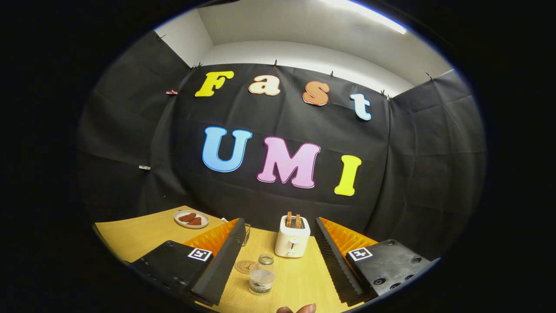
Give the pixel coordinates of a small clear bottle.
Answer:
(262,276)

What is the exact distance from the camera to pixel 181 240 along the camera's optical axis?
396 mm

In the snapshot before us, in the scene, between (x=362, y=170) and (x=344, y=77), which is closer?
(x=362, y=170)

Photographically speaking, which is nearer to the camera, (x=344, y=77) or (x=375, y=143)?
(x=375, y=143)

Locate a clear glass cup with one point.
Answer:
(247,233)

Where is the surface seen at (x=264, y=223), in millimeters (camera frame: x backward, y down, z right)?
(-782, 426, -107)

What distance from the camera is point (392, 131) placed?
85.4 centimetres

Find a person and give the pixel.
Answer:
(310, 309)

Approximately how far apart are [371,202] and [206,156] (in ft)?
3.766

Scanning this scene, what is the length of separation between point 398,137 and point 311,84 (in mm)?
811

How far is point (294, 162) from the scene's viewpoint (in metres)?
0.820

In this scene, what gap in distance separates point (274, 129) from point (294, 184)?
0.395m

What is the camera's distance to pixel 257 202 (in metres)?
0.795

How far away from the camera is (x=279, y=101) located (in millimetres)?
868

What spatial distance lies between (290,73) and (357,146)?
806 millimetres

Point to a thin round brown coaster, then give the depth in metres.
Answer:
[244,266], 0.332 metres

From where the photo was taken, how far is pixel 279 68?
907 mm

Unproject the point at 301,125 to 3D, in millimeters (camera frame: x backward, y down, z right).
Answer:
(-850, -257, 119)

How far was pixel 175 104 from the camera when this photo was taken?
2.798 ft

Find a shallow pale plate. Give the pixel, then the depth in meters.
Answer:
(191, 219), 0.590 meters

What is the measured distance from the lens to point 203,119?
0.843 metres
